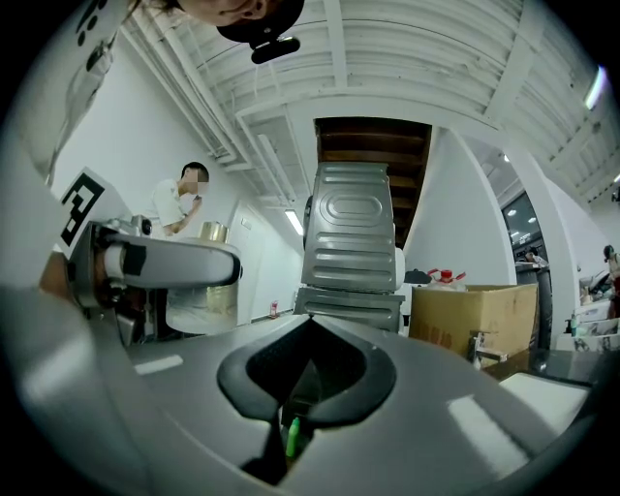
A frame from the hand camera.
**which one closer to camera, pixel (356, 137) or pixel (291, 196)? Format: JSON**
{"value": "pixel (356, 137)"}

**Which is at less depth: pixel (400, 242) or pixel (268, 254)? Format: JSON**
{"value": "pixel (400, 242)"}

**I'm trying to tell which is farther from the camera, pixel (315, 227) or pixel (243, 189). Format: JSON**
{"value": "pixel (243, 189)"}

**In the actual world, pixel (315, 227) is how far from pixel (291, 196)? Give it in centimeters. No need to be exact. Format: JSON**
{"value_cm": 187}

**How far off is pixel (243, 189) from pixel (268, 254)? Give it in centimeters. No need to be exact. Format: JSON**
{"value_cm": 153}

